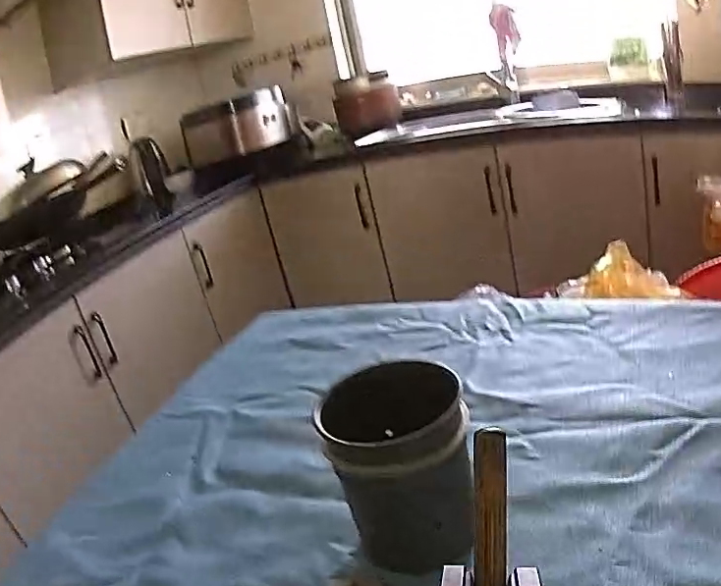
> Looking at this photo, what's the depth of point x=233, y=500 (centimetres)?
43.7 centimetres
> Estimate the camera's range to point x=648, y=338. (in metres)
0.505 metres
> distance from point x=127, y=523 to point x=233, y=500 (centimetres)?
9.9 centimetres
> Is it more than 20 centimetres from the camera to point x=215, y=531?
Yes
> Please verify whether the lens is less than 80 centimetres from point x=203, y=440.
Yes
